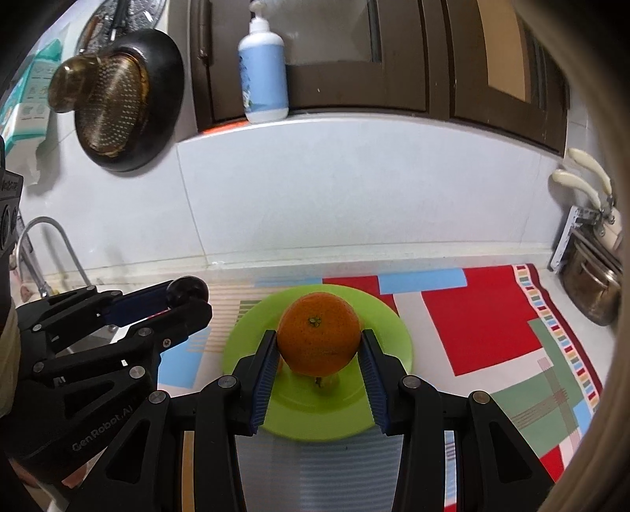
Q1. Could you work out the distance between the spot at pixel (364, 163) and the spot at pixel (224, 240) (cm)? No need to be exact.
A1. 24 cm

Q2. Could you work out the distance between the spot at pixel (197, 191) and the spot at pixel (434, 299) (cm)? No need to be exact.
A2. 39 cm

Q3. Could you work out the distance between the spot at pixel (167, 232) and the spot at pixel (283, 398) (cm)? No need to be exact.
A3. 31 cm

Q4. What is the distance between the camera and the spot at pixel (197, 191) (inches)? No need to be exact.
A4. 12 in

